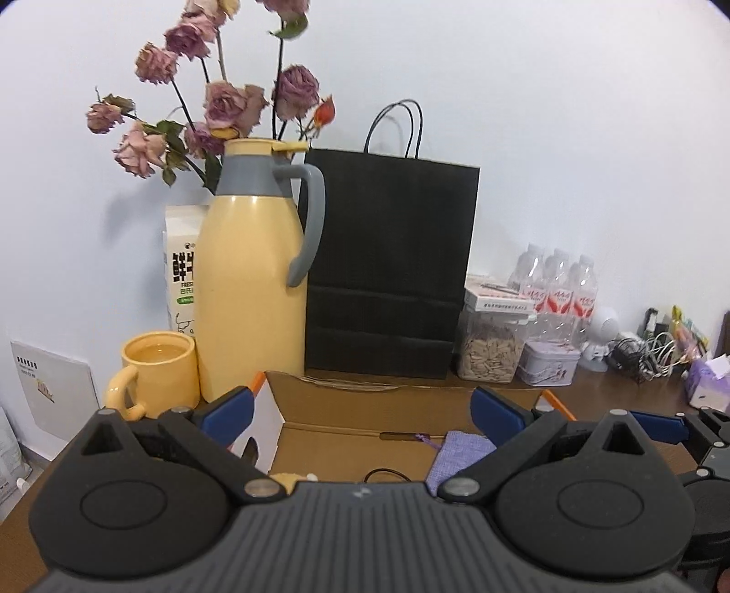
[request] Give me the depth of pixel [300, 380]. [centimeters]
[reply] 34.6 cm
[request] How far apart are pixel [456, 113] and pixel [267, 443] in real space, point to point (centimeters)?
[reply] 57.9 cm
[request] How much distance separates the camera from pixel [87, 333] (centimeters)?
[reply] 62.5 cm
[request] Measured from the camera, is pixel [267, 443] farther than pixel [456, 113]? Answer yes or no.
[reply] no
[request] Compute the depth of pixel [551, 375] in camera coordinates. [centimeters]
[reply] 50.6 cm
